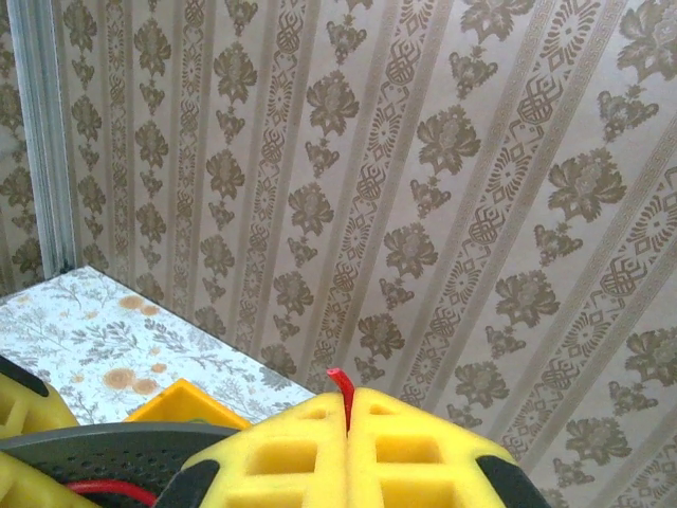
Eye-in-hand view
The camera depth at point column 308, row 319 is 61.0 cm.
Along the camera's viewing axis, point column 307, row 216 is 55.0 cm out.
In this image, the depth of point column 1, row 319 is roughly 64.3 cm.
A straight line from point column 406, row 365 to point column 196, row 228 would be 38.0 cm long.
The camera sees point column 406, row 365 at a depth of 56.3 cm.
